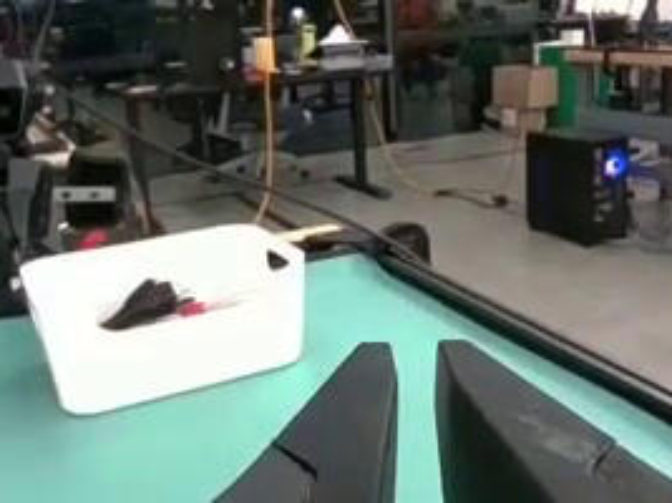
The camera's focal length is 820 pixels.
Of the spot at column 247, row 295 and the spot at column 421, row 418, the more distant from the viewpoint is the spot at column 247, row 295.
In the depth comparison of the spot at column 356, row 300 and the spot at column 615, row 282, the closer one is the spot at column 356, row 300.
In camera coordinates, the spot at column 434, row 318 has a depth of 68.9 cm.
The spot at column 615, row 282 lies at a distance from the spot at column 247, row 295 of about 281.0 cm.
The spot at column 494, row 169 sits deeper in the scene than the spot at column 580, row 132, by 141.3 cm.
